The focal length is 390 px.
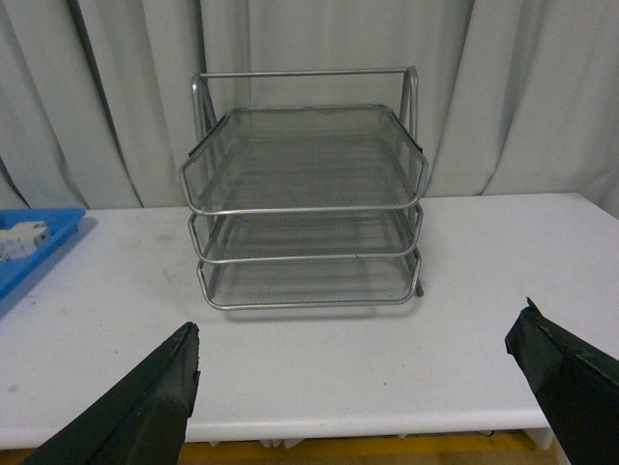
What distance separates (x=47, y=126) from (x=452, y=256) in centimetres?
69.2

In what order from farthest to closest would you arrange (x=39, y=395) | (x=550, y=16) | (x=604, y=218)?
(x=604, y=218)
(x=550, y=16)
(x=39, y=395)

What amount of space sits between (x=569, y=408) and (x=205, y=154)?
0.470 meters

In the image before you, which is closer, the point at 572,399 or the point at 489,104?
the point at 572,399

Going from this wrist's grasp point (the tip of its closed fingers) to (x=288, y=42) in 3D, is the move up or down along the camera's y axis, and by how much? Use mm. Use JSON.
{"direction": "up", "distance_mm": 326}

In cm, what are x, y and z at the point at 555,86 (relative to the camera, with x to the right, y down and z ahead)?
(39.9, -24.4, 61.9)

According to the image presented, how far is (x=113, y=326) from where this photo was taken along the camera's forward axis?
1.580ft

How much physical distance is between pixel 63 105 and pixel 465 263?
683 millimetres

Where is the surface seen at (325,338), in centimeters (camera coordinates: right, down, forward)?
(1.8, 11.9, 45.2)

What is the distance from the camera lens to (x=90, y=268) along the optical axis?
23.00 inches

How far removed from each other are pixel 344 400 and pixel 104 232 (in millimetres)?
515

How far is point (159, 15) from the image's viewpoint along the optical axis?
557 mm

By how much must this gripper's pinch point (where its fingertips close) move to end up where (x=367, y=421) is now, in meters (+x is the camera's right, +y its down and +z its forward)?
(0.045, 0.149, 0.257)

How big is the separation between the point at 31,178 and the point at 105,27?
308 mm

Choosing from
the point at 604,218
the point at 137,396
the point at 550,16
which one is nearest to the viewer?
the point at 137,396

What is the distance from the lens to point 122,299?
1.713 ft

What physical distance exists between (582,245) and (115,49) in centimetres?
79.9

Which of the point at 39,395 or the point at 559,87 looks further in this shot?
the point at 559,87

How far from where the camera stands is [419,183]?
0.382 metres

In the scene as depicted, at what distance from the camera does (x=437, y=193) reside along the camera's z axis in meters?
0.740

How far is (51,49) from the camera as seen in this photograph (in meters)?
0.572

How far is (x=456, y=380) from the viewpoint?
1.309 ft

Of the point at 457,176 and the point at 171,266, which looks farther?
the point at 457,176

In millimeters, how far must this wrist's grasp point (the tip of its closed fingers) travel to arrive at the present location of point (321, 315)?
393

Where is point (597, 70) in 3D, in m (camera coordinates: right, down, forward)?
(0.452, -0.263, 0.601)

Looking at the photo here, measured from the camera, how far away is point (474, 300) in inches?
19.93

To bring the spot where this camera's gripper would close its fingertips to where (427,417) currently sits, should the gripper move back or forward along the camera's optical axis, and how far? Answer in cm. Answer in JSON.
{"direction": "forward", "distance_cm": 25.9}
